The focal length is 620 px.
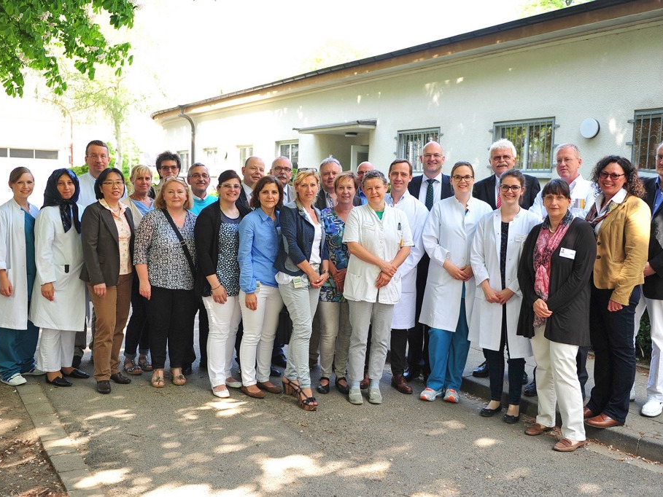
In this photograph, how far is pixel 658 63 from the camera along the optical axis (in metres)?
8.95

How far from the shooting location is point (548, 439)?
502 cm

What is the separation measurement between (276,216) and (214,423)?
1972 mm

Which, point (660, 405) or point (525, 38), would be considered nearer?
point (660, 405)

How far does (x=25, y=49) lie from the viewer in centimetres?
652

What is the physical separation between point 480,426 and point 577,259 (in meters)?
1.68

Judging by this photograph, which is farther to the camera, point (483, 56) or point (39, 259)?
point (483, 56)

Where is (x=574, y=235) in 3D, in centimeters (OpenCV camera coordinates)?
(186, -10, 471)

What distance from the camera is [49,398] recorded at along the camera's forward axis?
573 cm

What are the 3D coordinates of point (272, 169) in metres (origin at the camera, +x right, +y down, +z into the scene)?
(-0.70, -0.94, 7.36)

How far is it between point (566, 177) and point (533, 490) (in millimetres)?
2905

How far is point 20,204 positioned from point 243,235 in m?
2.23

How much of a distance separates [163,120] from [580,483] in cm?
2629

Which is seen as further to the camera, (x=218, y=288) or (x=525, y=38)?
(x=525, y=38)

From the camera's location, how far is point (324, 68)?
15.8 m

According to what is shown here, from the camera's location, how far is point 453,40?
11.8 m

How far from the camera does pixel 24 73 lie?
89.6ft

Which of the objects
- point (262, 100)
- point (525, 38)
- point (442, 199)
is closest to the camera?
point (442, 199)

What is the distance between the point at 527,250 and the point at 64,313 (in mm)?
4278

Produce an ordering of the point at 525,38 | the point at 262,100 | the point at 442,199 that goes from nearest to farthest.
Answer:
the point at 442,199 → the point at 525,38 → the point at 262,100

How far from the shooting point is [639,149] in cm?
934

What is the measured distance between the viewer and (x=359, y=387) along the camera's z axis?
604cm

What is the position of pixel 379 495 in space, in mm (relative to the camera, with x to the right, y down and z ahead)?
(313, 1608, 4022)
